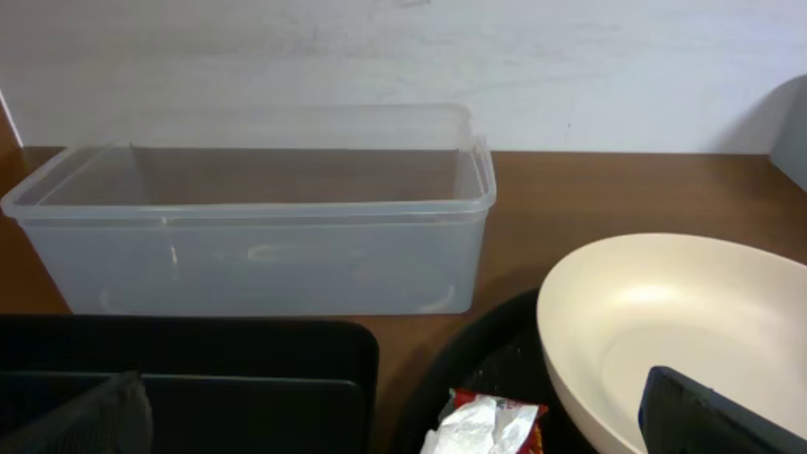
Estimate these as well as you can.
Question: Lateral shift needed to align the end effector with the plate located at (690, 303)? Answer in a sentence.
Answer: With respect to the gripper tips, the lateral displacement of the plate located at (690, 303) is 0.195 m right.

Question: Give me the side offset to the black tray located at (489, 362), measured from the fingertips. Answer in a sentence.
Answer: To be in line with the black tray located at (489, 362), the fingertips should slide 0.057 m right.

Question: Would the hand remain short of the plate located at (690, 303) following a 0.09 m forward move along its axis?
Answer: yes

